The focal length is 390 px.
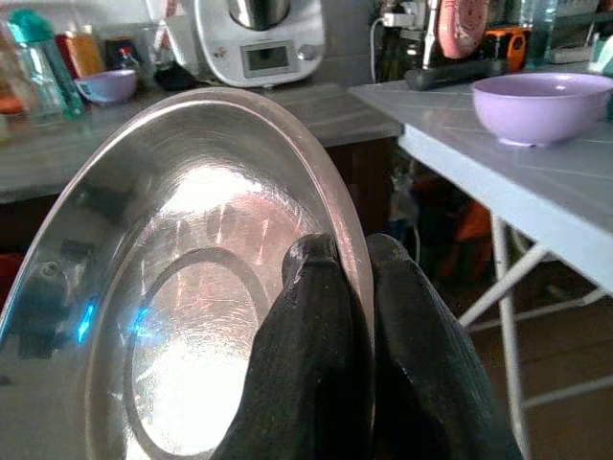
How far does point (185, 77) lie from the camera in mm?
1009

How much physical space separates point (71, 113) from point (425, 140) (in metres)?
0.752

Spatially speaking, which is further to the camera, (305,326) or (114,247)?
(114,247)

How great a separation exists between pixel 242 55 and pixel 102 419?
2.798ft

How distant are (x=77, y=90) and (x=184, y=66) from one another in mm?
277

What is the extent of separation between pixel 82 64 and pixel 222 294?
1.066 m

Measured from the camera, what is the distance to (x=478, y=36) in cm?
83.8

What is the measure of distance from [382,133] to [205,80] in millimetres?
643

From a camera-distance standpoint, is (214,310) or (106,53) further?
(106,53)

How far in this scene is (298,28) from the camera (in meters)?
0.890

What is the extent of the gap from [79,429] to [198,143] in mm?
127

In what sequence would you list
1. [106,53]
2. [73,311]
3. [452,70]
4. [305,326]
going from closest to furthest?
[305,326]
[73,311]
[452,70]
[106,53]

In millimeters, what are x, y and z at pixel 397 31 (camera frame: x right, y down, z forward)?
(222, -489, 967)

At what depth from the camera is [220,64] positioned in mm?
864

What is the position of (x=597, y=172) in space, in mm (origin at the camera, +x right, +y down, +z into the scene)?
(293, -54, 392)

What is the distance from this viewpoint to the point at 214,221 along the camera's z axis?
15.5 cm

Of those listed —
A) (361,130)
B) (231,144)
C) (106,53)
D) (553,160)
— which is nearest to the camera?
(231,144)

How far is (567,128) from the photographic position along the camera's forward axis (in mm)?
421

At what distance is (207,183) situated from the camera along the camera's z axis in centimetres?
15.5

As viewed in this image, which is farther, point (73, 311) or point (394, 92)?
point (394, 92)

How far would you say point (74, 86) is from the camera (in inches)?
33.57

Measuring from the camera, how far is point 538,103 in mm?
395

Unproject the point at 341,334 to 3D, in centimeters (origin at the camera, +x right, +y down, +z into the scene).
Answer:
(0.5, 1.8, 6.3)
